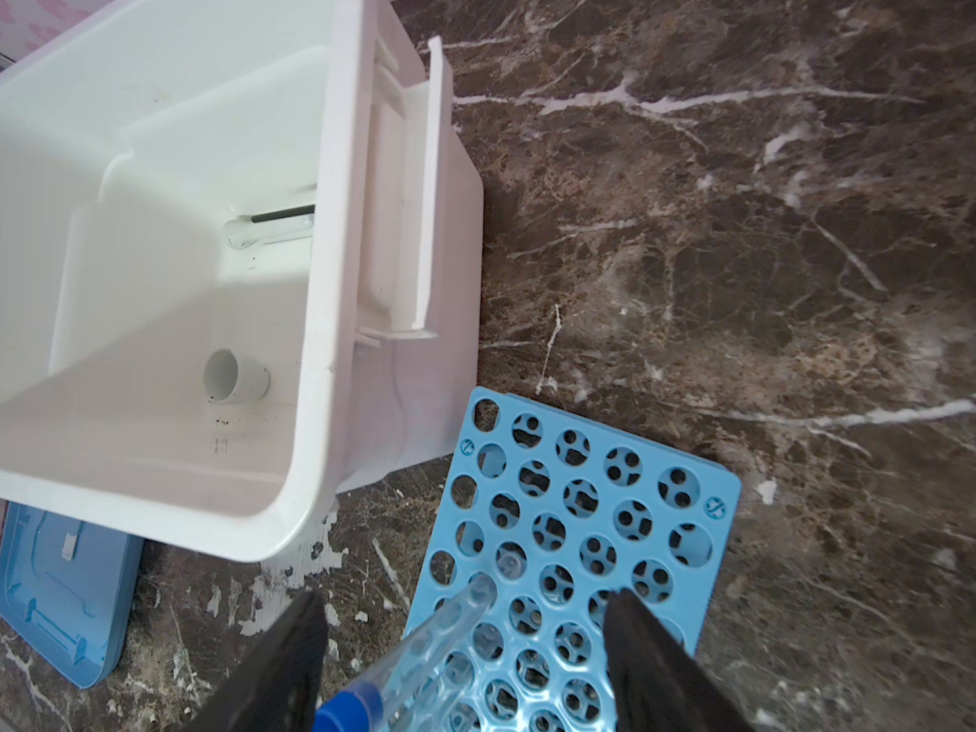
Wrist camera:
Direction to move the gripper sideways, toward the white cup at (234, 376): left.
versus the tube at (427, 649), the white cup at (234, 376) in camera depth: farther
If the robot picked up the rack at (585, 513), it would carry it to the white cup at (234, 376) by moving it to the left in the frame.
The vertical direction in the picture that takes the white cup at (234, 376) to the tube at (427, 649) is down.
